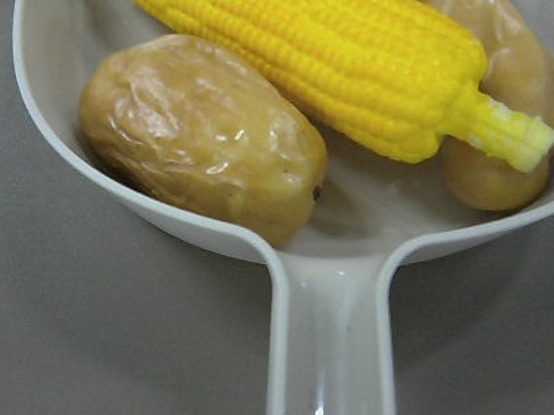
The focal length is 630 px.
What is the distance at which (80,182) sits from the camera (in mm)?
243

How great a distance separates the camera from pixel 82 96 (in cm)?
21.2

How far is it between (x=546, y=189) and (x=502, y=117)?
0.125 ft

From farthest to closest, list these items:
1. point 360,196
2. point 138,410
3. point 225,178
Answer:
point 360,196 → point 138,410 → point 225,178

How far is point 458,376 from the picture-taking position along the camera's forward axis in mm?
224

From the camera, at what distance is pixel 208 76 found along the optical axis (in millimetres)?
202

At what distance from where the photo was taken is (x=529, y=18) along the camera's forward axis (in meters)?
0.27

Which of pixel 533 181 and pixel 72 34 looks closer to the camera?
pixel 533 181

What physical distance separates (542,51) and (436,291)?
0.306 feet

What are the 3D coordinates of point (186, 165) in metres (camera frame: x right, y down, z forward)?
(-0.028, -0.013, 0.196)

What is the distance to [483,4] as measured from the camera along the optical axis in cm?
22.5

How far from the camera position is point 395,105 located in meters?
0.20

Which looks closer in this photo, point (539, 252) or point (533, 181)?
point (533, 181)

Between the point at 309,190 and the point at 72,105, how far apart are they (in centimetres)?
9.6

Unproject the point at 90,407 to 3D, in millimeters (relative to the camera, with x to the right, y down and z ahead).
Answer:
(-65, 70, 216)

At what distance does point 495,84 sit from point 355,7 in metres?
0.06

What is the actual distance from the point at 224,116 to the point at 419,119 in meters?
0.06

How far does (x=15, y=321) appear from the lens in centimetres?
22.5

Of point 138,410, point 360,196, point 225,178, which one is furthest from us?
point 360,196

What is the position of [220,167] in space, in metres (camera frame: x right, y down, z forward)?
(-0.018, -0.012, 0.194)

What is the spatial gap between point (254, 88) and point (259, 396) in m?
0.11

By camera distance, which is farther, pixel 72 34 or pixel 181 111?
pixel 72 34

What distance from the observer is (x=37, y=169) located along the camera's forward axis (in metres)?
0.24
